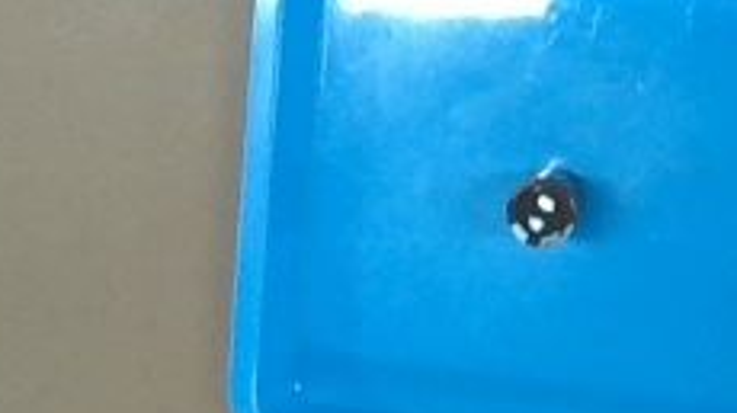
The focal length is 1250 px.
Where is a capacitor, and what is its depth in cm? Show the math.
Pixel: (543, 206)
Opposite edges: (519, 236), (575, 180)
Apparent span = sqrt((575 - 519)**2 + (236 - 180)**2) = 79 px
Actual span ~ 3.5 cm
Depth = focal length * actual span / apparent span = 1250 * 3.5 / 79 = 55.4 cm
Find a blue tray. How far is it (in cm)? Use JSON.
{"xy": [597, 369], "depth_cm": 59.0}
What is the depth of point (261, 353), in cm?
58.8
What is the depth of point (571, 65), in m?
0.581
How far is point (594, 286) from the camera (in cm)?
58.7
